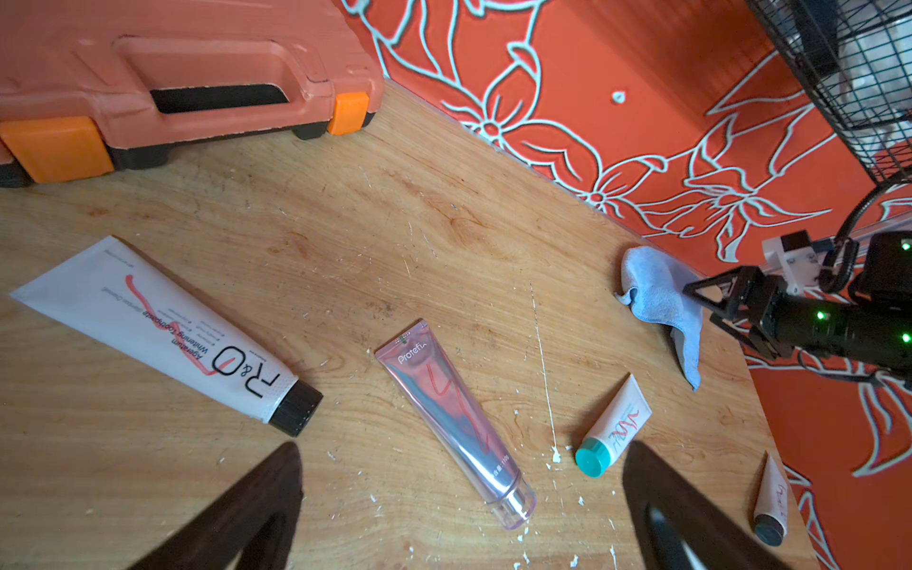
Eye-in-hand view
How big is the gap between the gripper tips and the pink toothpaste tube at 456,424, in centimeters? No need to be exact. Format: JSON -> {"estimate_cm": 16}
